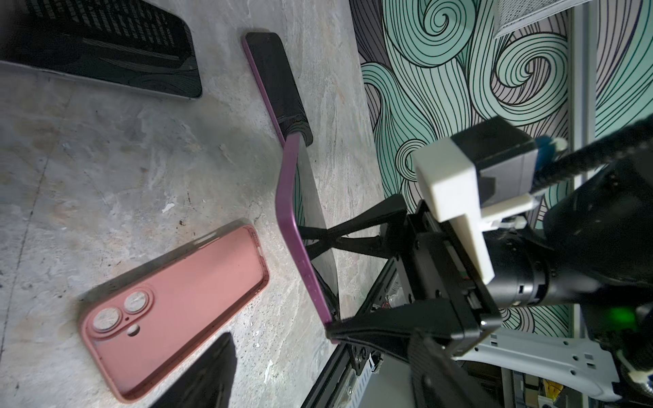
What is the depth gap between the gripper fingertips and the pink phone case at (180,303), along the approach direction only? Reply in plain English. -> 8.3 centimeters or so.
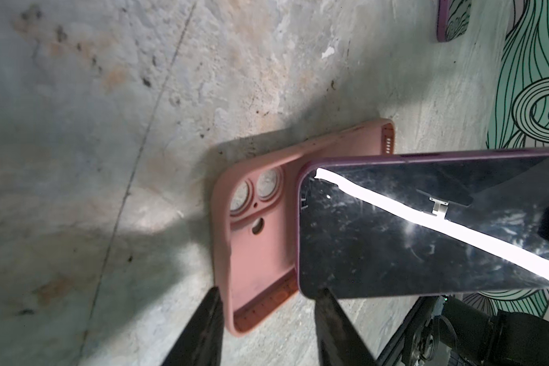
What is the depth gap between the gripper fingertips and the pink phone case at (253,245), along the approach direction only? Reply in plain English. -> 2.9 centimeters or so.
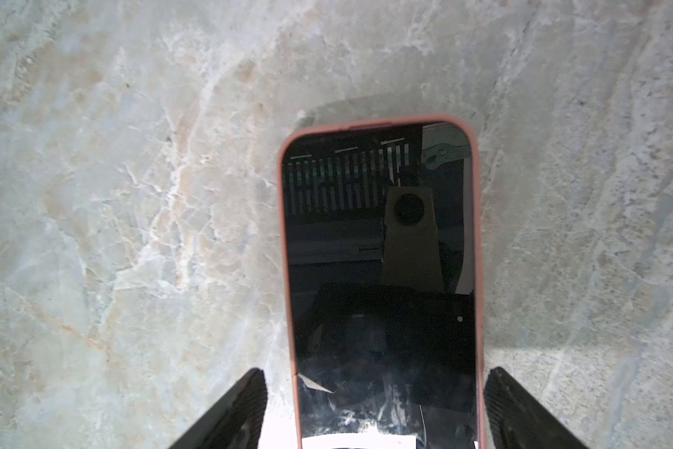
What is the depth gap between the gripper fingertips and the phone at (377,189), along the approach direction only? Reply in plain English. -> 3.2 centimeters or so.
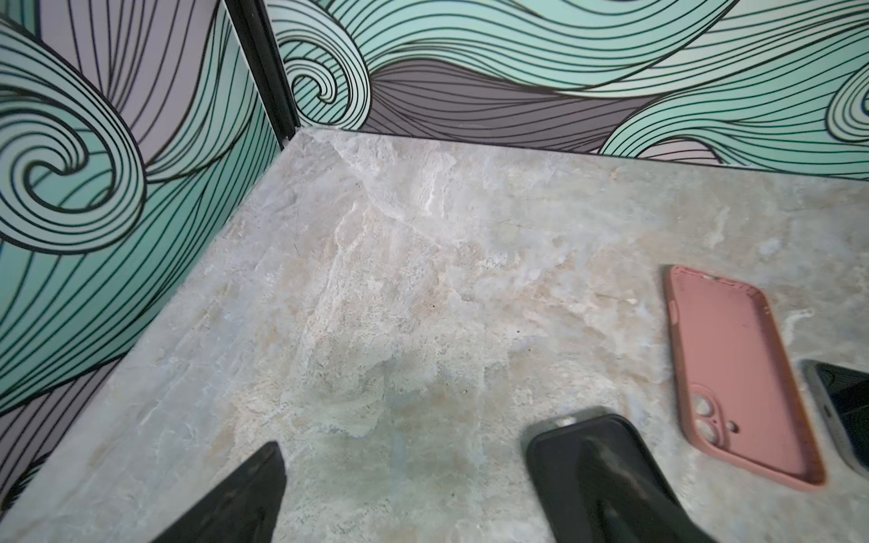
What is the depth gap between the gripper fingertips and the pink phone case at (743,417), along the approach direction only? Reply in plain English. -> 8.0 centimeters or so.
